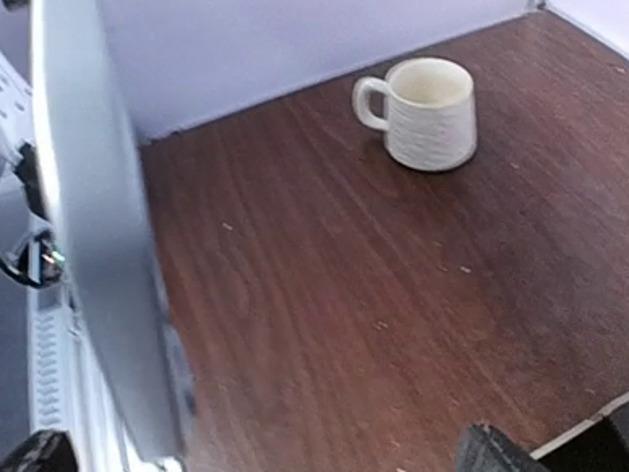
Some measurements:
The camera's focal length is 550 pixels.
Estimate how far from the lens the surface at x=42, y=357 is. Measure in cm. Answer in JSON. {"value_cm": 48.3}
what's the real distance the surface at x=618, y=179 to the white mug at x=428, y=111
Measure in cm. Answer in JSON. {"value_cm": 22.7}
Given the surface at x=454, y=451 and the white mug at x=428, y=111, return the one farther from the camera. Answer in JSON. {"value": "white mug at x=428, y=111"}
Which one is more distant from the lens: the surface at x=279, y=406 or the surface at x=161, y=25? Answer in JSON. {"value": "surface at x=161, y=25"}
Measure the surface at x=42, y=357 to the surface at x=618, y=26, straight line. Measure in cm. Answer in JSON. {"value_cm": 86.0}
What's the depth to the surface at x=618, y=179 in cm? Answer in JSON. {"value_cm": 53.4}
